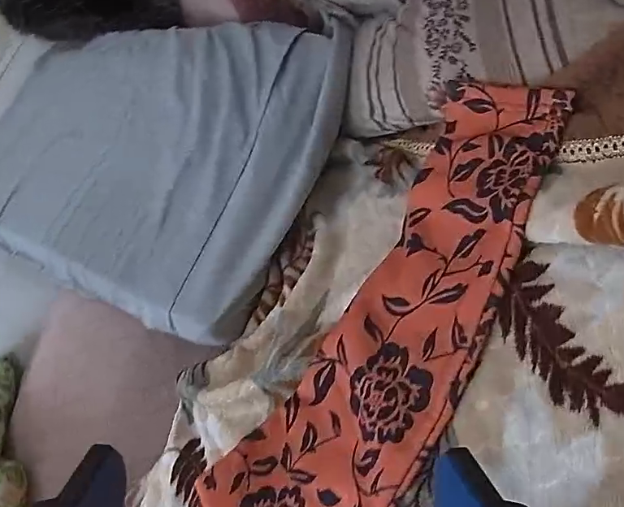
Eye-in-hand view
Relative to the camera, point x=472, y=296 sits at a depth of 30.1 cm.
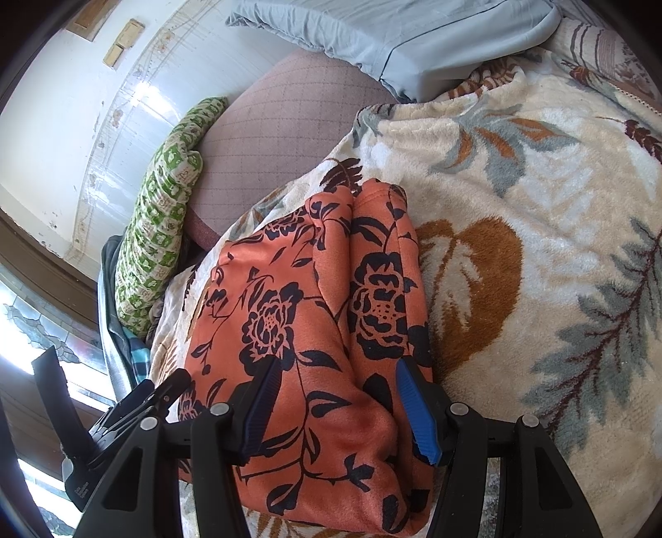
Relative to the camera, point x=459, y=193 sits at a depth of 17.0 cm.
